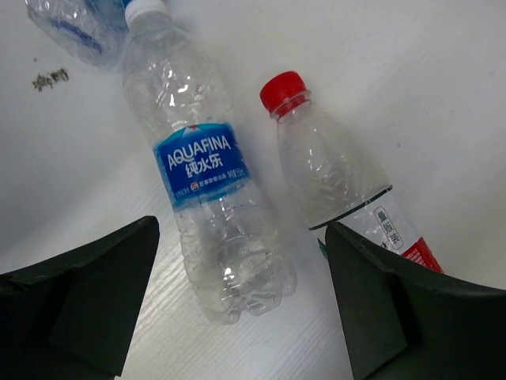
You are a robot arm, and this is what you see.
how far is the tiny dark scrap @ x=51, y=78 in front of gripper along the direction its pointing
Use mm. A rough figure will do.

151 millimetres

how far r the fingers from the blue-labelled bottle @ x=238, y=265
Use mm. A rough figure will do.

51 millimetres

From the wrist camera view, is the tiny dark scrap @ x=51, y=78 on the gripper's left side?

yes

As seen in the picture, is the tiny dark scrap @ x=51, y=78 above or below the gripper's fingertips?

above

